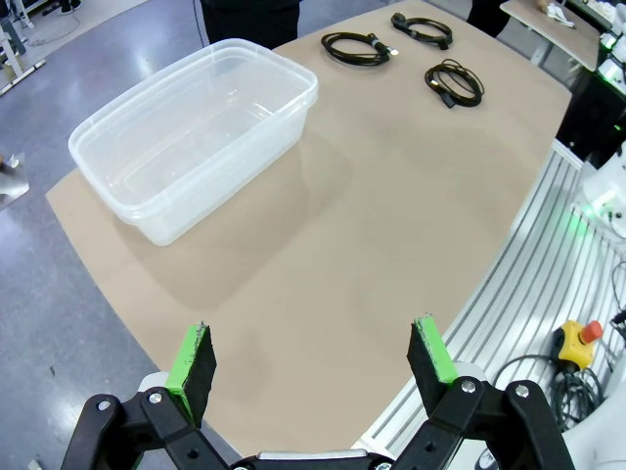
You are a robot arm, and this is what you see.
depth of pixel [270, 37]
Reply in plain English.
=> In camera coordinates, pixel [270, 37] has a depth of 36.9 in.
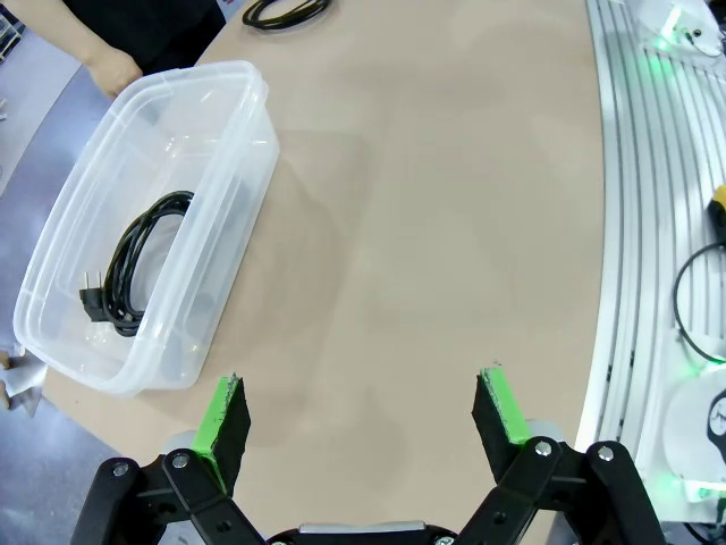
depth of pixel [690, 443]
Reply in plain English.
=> In camera coordinates, pixel [690, 443] has a depth of 13.0 in.
